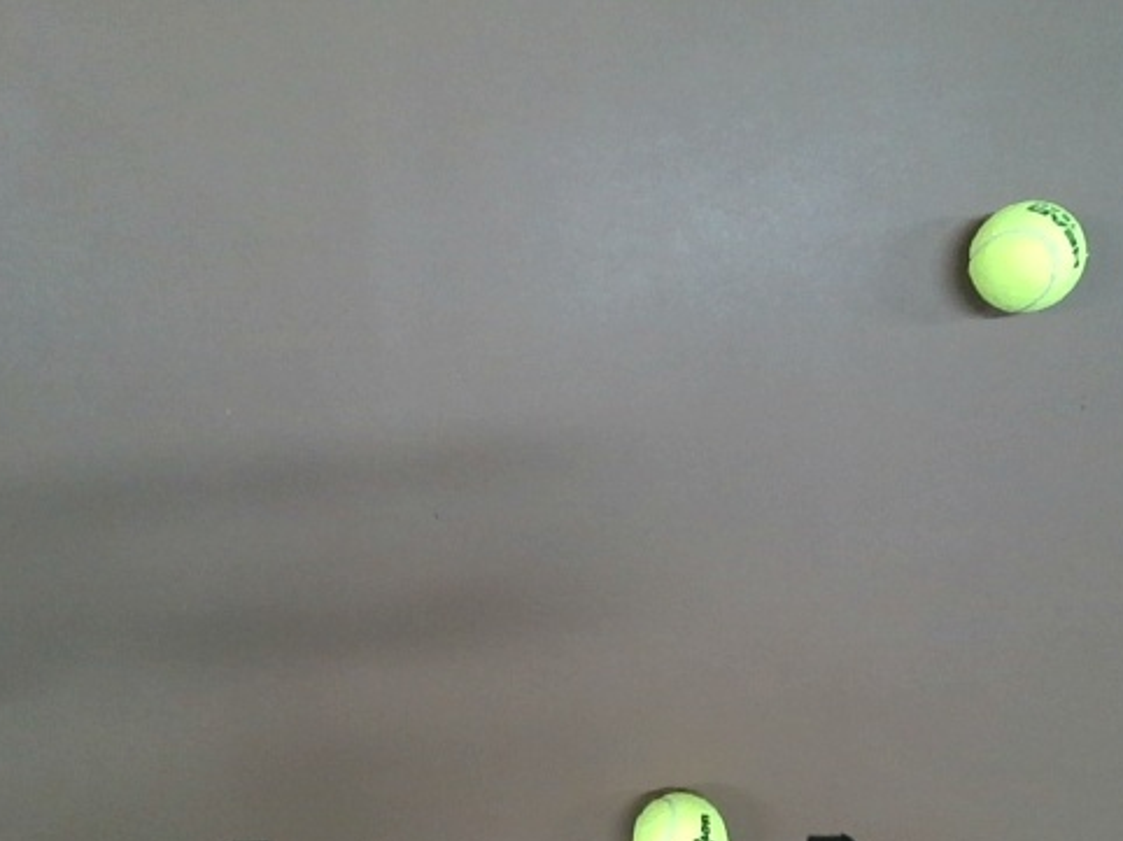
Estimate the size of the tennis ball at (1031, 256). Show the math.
Actual span ~ 6.5 cm
Opposite edges: (970, 256), (1086, 256)
Span in the image = 1086 - 970 = 116 px
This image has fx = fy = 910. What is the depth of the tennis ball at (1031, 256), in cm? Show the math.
Depth = focal length * actual span / span in the image = 910 * 6.5 / 116 = 51.0 cm
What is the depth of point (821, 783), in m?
0.661
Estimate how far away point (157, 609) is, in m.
0.622
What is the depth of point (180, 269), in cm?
57.1
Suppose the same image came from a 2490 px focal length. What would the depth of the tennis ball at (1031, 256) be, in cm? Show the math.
Depth = focal length * actual span / span in the image = 2490 * 6.5 / 116 = 139.5 cm
